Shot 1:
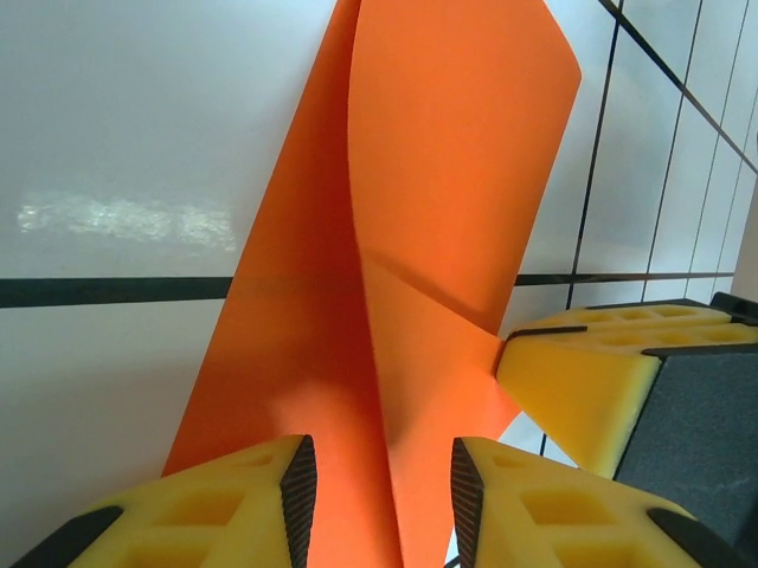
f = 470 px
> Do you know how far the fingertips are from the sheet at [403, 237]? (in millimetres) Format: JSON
{"value_mm": 51}
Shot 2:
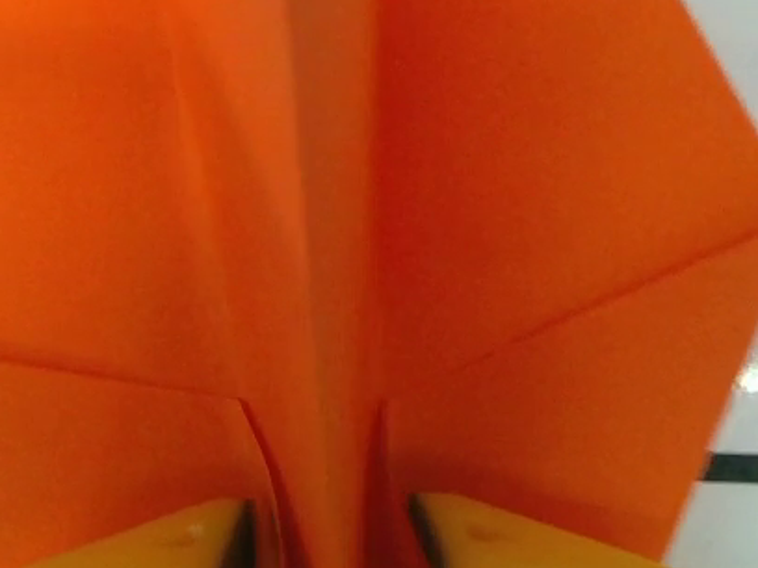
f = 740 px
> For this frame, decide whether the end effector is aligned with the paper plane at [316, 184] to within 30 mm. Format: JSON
{"value": false}
